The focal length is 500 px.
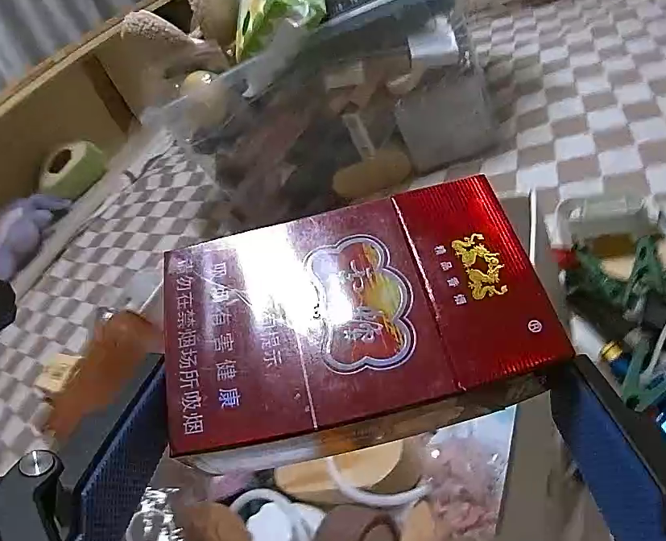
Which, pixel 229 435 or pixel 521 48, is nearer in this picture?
pixel 229 435

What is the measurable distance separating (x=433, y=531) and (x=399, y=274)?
6.47 inches

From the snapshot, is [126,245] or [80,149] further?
[80,149]

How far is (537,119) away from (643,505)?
0.501m

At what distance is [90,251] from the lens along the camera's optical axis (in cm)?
77.8

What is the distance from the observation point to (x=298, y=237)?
122mm

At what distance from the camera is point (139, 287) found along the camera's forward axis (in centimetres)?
54.2

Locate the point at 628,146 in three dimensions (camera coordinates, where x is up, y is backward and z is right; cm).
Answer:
(10.8, -38.5, 26.8)

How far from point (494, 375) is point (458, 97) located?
0.434 meters

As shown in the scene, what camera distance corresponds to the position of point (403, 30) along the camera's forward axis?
42.8cm

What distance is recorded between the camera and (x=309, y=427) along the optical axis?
95 millimetres

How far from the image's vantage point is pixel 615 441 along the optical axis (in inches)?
3.07

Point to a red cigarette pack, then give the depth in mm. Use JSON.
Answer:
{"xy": [357, 307], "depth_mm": 109}

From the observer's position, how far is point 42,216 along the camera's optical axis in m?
0.847

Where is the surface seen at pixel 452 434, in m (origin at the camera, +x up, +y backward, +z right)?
(-0.091, -0.257, 0.064)

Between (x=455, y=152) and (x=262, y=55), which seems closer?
(x=262, y=55)

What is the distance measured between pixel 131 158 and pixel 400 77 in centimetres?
74.4

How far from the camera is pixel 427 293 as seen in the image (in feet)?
0.356
